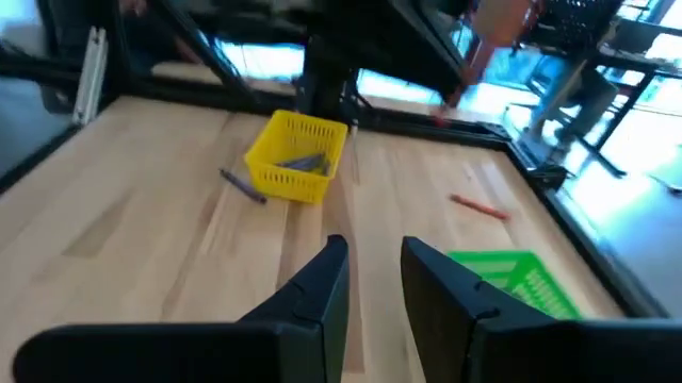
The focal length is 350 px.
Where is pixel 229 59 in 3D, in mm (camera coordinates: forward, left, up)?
(587, 201, 226)

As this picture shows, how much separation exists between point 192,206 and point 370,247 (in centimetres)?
22.3

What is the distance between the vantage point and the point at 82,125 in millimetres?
510

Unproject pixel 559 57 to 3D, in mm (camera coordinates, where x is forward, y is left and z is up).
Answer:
(2185, -1353, 852)

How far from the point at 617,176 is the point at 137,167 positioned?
10.781 feet

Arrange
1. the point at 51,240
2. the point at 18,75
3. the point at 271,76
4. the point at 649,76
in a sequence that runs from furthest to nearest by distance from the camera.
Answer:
the point at 649,76
the point at 271,76
the point at 18,75
the point at 51,240

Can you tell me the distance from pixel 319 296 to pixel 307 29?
0.169 m

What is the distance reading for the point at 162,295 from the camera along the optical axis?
32.4 centimetres

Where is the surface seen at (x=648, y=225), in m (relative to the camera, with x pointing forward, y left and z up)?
(2.221, -1.950, -0.218)

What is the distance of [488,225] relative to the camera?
0.501 meters

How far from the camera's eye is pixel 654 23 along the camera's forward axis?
2323 millimetres

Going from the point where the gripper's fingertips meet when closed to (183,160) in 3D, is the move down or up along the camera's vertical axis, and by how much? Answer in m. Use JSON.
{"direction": "up", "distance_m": 0.063}

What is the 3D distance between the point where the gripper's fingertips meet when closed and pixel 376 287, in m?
0.283

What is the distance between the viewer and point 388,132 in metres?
0.670

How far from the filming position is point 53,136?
1.564 feet

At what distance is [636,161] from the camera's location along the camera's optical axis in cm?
292.1

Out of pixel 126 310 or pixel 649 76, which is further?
pixel 649 76

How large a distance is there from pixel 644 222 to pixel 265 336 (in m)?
2.944

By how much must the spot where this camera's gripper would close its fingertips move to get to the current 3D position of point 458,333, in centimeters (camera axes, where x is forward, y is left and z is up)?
(-4.4, -1.0, -0.8)

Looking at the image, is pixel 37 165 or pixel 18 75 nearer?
pixel 37 165

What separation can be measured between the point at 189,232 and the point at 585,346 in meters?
0.410

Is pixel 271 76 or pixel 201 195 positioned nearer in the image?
pixel 201 195

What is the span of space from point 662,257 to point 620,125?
4.542ft

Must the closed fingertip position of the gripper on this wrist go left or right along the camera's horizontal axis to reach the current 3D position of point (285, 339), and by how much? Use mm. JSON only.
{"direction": "left", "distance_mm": 17}

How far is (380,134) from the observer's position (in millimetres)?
662

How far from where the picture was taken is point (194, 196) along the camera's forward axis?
0.437 meters

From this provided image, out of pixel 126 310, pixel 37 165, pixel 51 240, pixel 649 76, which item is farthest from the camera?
pixel 649 76
